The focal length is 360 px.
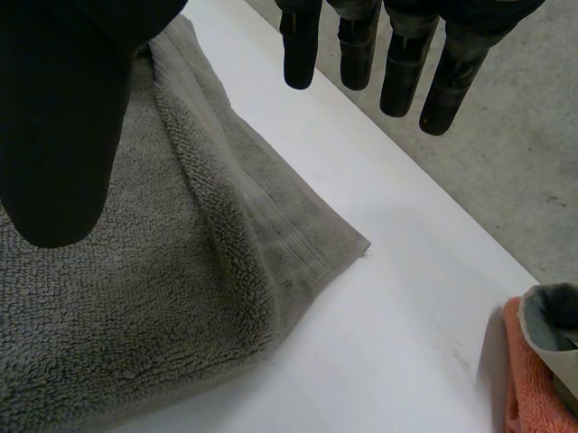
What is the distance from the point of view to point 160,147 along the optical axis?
0.834ft

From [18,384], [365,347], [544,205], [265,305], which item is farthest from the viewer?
[544,205]

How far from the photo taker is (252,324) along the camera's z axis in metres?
0.190

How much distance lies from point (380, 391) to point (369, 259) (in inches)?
4.92

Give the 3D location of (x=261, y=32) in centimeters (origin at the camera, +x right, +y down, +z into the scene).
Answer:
(-4.6, -34.6, 67.3)

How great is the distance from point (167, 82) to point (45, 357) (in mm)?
222

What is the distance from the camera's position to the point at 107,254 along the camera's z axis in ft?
0.593

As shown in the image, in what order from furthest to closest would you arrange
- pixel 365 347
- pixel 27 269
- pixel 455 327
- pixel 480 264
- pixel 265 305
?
1. pixel 480 264
2. pixel 455 327
3. pixel 365 347
4. pixel 265 305
5. pixel 27 269

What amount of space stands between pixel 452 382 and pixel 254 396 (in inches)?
6.95

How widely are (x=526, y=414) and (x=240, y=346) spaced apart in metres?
0.208

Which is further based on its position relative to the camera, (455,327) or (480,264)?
(480,264)

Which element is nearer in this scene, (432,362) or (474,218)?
(432,362)

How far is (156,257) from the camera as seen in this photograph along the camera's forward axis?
195 millimetres

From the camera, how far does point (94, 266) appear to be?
173mm

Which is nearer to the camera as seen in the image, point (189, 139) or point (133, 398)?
point (133, 398)

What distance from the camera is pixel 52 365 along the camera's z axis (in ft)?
0.448

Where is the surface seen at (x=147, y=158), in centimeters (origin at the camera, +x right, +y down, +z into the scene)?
(-9.4, -3.8, 24.2)

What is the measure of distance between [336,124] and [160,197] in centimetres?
37.2

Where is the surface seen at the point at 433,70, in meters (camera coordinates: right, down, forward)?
(0.255, -0.246, 0.608)

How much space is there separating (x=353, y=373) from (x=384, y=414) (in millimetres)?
29

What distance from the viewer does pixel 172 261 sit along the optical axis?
0.198 meters

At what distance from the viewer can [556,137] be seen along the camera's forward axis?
53.8 cm

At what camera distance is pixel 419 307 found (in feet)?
1.048
